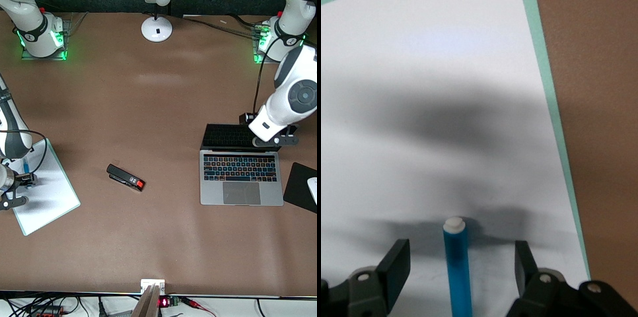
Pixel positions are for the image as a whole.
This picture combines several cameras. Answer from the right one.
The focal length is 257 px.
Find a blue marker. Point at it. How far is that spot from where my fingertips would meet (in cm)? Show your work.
Where the fingertips would meet: pixel (464, 252), depth: about 16.4 cm
Blue marker: pixel (458, 271), depth: about 17.8 cm
Forward = object depth - fingertip depth = 17.8 - 16.4 = 1.4 cm
Right of the fingertips: about -0.5 cm
Down from the fingertips: about 1.9 cm
Total distance = sqrt(forward^2 + right^2 + down^2) = sqrt(1.4^2 + (-0.5)^2 + 1.9^2) = 2.4 cm
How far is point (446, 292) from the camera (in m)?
0.20
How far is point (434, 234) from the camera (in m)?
0.18
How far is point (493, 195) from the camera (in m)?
0.18
